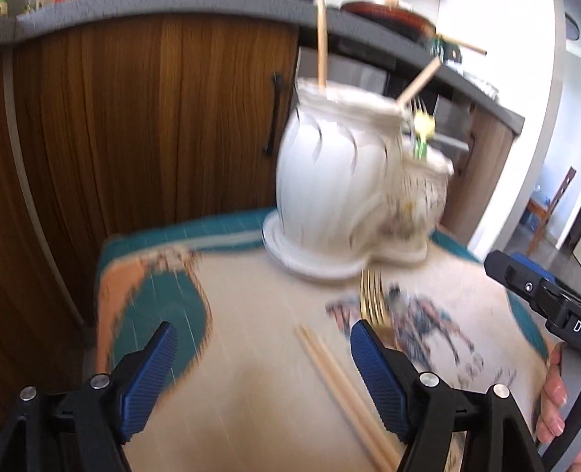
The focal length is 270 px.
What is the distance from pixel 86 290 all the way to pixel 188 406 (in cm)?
50.5

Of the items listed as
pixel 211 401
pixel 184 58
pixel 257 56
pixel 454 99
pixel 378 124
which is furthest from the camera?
pixel 454 99

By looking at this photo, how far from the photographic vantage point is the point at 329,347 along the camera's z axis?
7.17 inches

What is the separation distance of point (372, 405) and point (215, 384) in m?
0.10

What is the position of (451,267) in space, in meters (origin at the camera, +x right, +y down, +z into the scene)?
(0.198, 0.034, 0.293)

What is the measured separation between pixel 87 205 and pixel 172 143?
0.605 ft

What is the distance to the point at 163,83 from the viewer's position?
0.33 meters

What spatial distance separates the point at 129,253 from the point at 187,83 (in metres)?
0.28

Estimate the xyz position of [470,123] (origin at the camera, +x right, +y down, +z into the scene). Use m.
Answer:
(0.554, -0.347, 0.652)

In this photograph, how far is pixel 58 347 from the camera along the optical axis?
1.139 ft

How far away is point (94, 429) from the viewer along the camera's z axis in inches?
1.62

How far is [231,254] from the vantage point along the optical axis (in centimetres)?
23.8

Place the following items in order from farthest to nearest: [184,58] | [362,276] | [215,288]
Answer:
1. [184,58]
2. [362,276]
3. [215,288]

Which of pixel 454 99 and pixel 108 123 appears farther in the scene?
pixel 454 99

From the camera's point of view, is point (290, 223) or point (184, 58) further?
point (184, 58)

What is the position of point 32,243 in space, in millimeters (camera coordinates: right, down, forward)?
(-441, 1, 315)

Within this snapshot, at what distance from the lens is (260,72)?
382 mm

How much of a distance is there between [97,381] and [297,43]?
48.9 cm

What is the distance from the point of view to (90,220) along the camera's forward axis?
1.286ft

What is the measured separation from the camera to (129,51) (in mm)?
275

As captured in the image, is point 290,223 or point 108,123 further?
point 108,123

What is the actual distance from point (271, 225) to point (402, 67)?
24.98 inches

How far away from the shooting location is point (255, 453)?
112mm
